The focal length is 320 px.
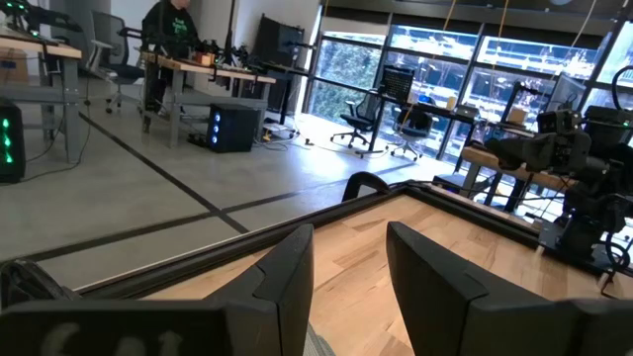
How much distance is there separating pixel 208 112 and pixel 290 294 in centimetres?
387.4

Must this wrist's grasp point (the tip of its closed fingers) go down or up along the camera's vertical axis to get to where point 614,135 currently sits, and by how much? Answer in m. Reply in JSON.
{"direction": "up", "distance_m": 0.097}

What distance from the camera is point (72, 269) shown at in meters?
1.41

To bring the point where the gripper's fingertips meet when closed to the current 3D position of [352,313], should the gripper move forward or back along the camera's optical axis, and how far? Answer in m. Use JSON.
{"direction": "forward", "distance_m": 0.252}

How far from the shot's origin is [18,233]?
5.117 ft

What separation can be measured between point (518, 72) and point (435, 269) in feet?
17.13

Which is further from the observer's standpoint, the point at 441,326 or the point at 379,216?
the point at 379,216

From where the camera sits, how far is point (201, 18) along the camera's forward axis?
4171 millimetres

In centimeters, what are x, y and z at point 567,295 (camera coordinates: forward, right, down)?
(50.7, 39.6, 18.2)

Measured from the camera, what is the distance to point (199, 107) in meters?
3.60

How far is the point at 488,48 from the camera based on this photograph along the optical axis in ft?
14.61

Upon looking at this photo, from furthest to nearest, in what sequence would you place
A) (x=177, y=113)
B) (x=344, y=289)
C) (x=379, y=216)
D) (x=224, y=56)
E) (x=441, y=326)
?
(x=224, y=56), (x=177, y=113), (x=379, y=216), (x=344, y=289), (x=441, y=326)

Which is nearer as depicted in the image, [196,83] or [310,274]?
[310,274]

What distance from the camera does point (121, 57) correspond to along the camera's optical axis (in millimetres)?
3691

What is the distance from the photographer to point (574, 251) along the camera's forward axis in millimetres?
624

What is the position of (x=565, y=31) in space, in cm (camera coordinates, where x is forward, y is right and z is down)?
(404.2, 313.2, -191.7)

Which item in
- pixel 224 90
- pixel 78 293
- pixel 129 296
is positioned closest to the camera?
pixel 78 293

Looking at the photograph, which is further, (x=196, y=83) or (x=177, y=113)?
(x=196, y=83)

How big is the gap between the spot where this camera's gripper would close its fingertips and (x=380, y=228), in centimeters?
49.5

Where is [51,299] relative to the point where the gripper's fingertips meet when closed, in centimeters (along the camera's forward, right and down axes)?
(15.1, -23.0, 7.8)

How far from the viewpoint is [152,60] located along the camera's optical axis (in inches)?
122.57

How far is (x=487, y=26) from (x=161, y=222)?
479.9cm

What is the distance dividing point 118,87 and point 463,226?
177.60 inches

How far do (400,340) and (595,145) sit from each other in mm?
515

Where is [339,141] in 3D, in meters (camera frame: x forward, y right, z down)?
(5.196, 0.324, -0.639)

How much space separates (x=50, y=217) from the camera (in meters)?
1.74

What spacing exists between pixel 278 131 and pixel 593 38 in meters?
4.19
